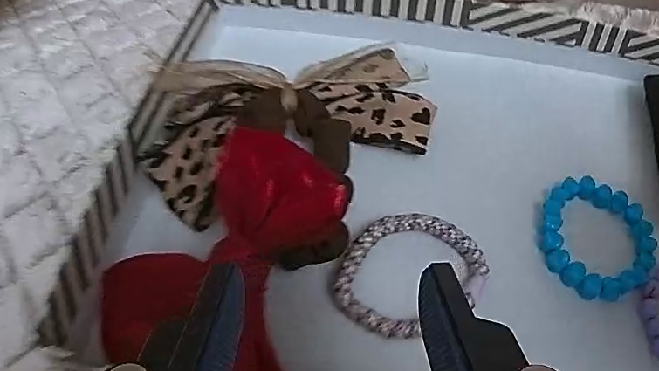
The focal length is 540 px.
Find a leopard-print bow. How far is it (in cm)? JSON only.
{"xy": [337, 101], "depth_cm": 25.2}
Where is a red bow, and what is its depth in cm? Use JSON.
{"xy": [279, 199], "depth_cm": 19.0}
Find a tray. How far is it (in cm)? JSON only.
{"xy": [536, 97], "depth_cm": 28.4}
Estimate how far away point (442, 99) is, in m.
0.28
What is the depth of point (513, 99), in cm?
28.3
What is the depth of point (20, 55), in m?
0.32
